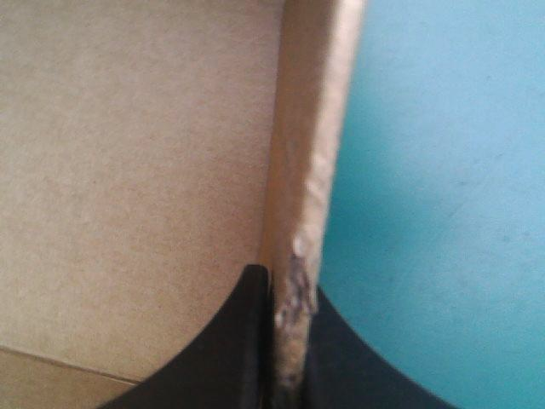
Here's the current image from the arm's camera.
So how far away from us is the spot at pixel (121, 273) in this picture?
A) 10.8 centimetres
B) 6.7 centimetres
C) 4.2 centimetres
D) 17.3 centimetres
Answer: D
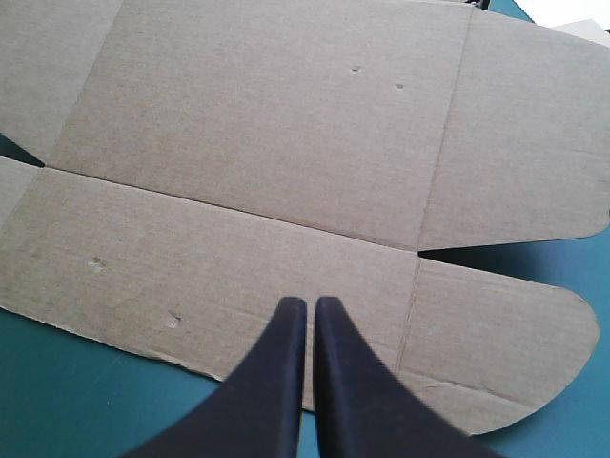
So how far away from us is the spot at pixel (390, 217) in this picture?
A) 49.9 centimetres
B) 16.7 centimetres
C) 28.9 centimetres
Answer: C
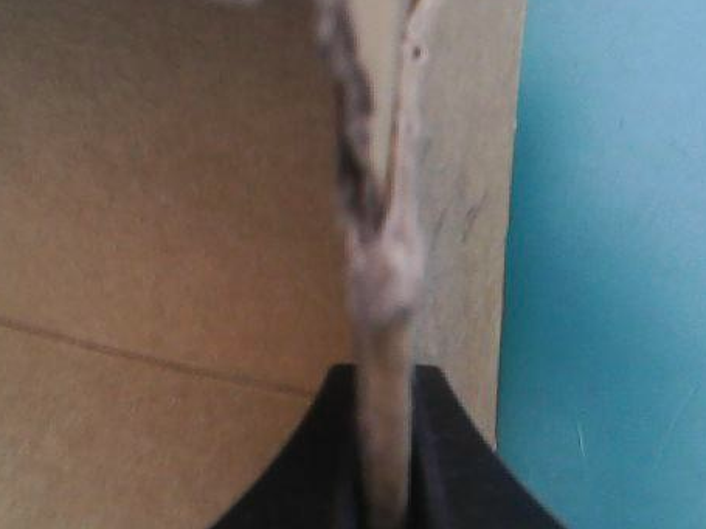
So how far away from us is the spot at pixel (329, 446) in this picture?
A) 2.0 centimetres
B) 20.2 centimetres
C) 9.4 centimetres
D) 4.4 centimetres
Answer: C
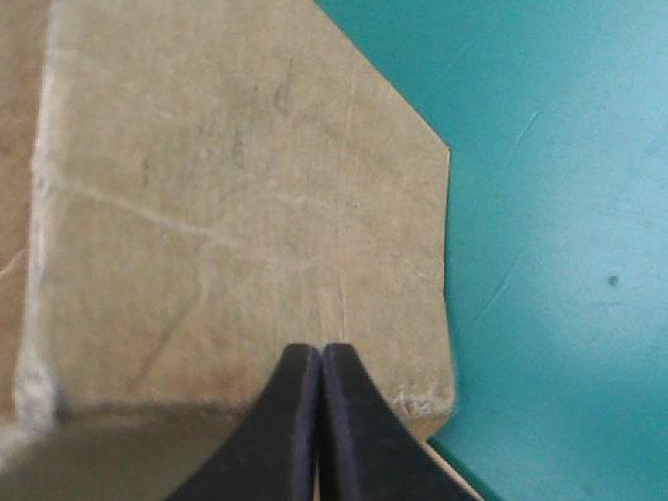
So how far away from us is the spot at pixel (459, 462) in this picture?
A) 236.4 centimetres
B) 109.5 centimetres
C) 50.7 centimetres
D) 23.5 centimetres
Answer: D
